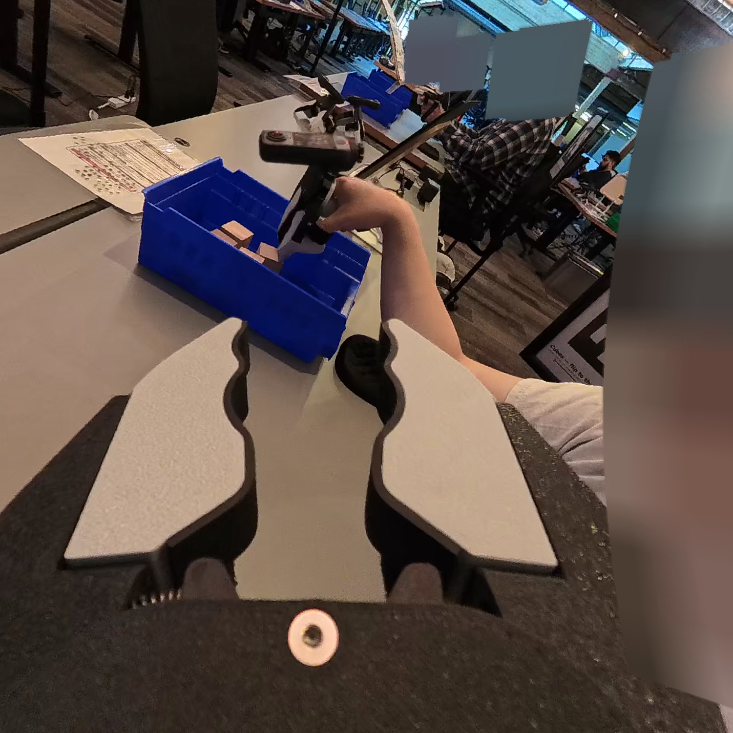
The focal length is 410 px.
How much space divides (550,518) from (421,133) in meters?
0.897

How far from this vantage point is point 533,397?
0.496 meters

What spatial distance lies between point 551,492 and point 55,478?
0.288 feet

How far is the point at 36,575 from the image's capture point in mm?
54

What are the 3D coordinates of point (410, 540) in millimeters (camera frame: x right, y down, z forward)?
(6, 29, 72)

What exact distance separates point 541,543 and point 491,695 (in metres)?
0.026

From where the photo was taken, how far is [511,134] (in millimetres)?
2133

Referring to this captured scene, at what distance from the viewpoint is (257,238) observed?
654mm

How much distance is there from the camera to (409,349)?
113 millimetres

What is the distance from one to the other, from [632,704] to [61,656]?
6.6 cm

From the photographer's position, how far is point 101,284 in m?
0.443

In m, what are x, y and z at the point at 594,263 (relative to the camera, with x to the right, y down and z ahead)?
(2.331, -1.119, 4.601)

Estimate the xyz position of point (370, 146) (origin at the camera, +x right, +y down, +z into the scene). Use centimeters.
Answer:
(0.1, -95.6, 173.5)

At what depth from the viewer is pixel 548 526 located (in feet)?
0.239

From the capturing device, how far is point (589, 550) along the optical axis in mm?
70

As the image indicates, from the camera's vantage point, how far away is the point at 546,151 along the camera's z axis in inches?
87.28
